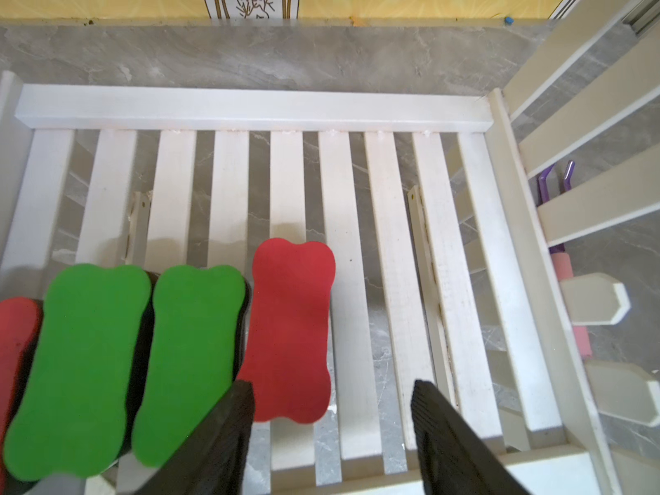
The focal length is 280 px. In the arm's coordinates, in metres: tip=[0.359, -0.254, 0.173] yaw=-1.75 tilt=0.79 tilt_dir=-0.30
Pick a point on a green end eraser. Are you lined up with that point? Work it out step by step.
Green end eraser: at (66, 432)
Spot straight below the gripper: (322, 387)
Gap right in the picture ≈ -0.091 m
Gap up in the picture ≈ -0.011 m
Picture right, in the arm's axes = (cos(yaw), sin(yaw)) = (cos(-1.75), sin(-1.75)) = (-0.178, -0.984)
Picture up, in the arm's axes = (-sin(yaw), cos(yaw)) = (0.984, -0.178)
Move = gap right * picture right + gap up * picture up = -0.091 * (-0.178, -0.984) + (-0.011) * (0.984, -0.178) = (0.005, 0.092) m
Goal = tip + move = (0.359, -0.254) + (0.005, 0.092) = (0.364, -0.162) m
Length of the move = sqrt(0.005^2 + 0.092^2) = 0.092 m
Lined up (within 0.02 m)? 0.092 >= 0.02, so no
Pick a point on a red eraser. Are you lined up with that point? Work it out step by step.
Red eraser: at (286, 372)
Spot straight below the gripper: (322, 387)
Gap right in the picture ≈ -0.015 m
Gap up in the picture ≈ 0.005 m
Picture right, in the arm's axes = (cos(yaw), sin(yaw)) = (cos(-1.75), sin(-1.75)) = (-0.178, -0.984)
Picture up, in the arm's axes = (-sin(yaw), cos(yaw)) = (0.984, -0.178)
Move = gap right * picture right + gap up * picture up = -0.015 * (-0.178, -0.984) + 0.005 * (0.984, -0.178) = (0.008, 0.014) m
Goal = tip + move = (0.359, -0.254) + (0.008, 0.014) = (0.367, -0.240) m
Length of the move = sqrt(0.008^2 + 0.014^2) = 0.016 m
Lined up (within 0.02 m)? 0.016 < 0.02, so yes
